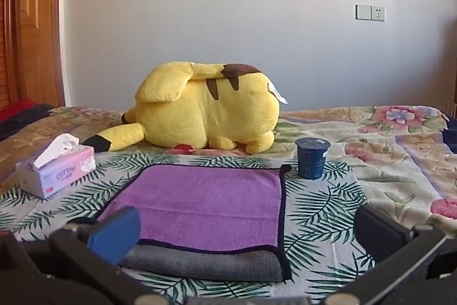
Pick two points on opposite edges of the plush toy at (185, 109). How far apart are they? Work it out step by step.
Real span ≈ 21.0 cm
Endpoints: (185, 144), (186, 62)
Apparent span = √((186 - 185)² + (144 - 62)²) = 82 px
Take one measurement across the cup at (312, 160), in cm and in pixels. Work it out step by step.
Real span ≈ 7.9 cm
Endpoints: (312, 137), (312, 179)
Apparent span = 179 - 137 = 42 px
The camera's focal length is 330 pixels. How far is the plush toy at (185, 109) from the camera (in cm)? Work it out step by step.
Distance = focal length × real span / apparent span = 330 × 21.0 / 82 = 84.5 cm
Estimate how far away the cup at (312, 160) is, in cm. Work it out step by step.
Distance = focal length × real span / apparent span = 330 × 7.9 / 42 = 62.1 cm
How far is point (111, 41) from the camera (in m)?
1.787
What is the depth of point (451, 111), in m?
1.611
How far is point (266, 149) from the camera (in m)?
0.808
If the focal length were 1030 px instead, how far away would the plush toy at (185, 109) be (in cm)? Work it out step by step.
Distance = focal length × real span / apparent span = 1030 × 21.0 / 82 = 263.8 cm
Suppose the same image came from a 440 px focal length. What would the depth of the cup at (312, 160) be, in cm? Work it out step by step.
Distance = focal length × real span / apparent span = 440 × 7.9 / 42 = 82.8 cm
